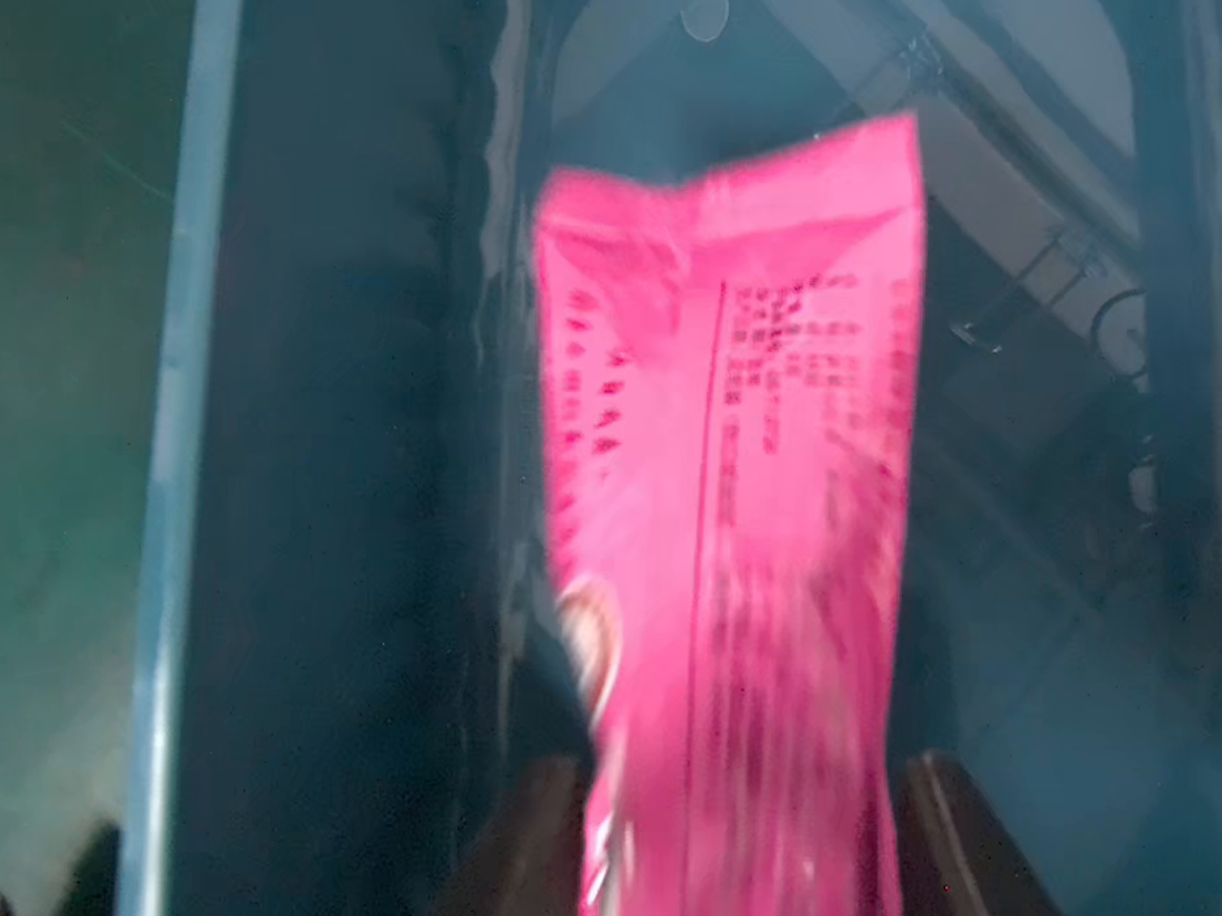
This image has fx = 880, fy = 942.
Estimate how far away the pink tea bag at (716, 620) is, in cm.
11.6
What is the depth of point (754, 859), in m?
0.104
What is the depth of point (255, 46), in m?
0.107
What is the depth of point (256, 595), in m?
0.108
